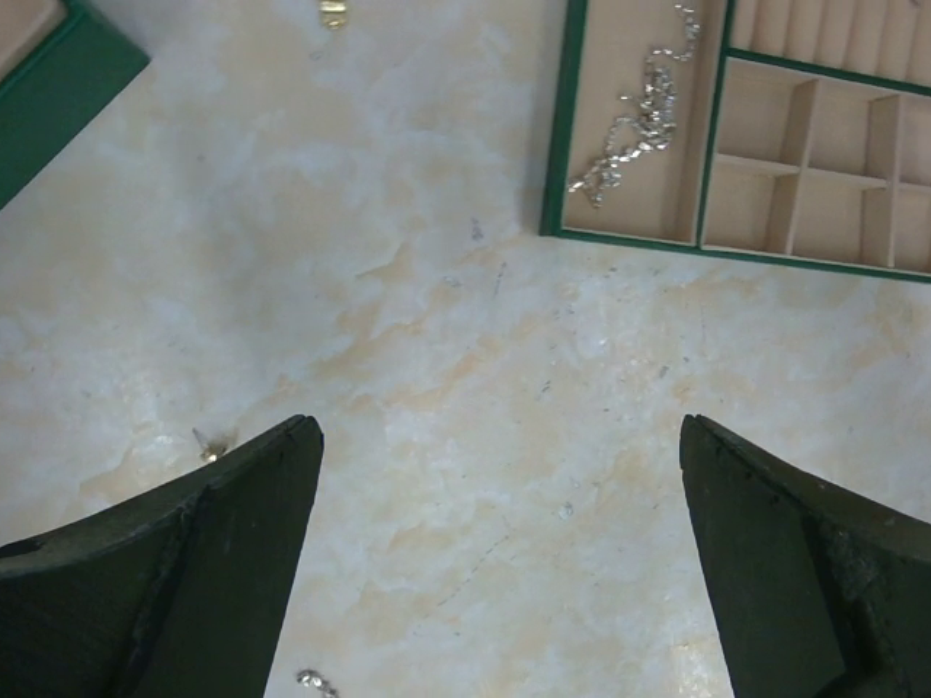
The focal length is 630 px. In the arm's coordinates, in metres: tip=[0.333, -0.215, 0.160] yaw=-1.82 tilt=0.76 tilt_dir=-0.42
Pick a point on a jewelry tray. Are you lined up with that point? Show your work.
Jewelry tray: pixel (819, 170)
Spot straight below the gripper: (444, 352)
Error right in the image ≈ 0.172 m
Error up in the image ≈ 0.085 m
Image right, in the arm's axes = (cos(yaw), sin(yaw)) = (cos(-1.82), sin(-1.82)) = (-0.247, -0.969)
Image up, in the arm's axes = (-sin(yaw), cos(yaw)) = (0.969, -0.247)
Move = error right * image right + error up * image up = 0.172 * (-0.247, -0.969) + 0.085 * (0.969, -0.247) = (0.040, -0.188) m
New position = tip + move = (0.333, -0.215) + (0.040, -0.188) = (0.373, -0.403) m
Length of the move = sqrt(0.040^2 + (-0.188)^2) = 0.192 m
Lined up (within 0.02 m)? 0.192 >= 0.02, so no
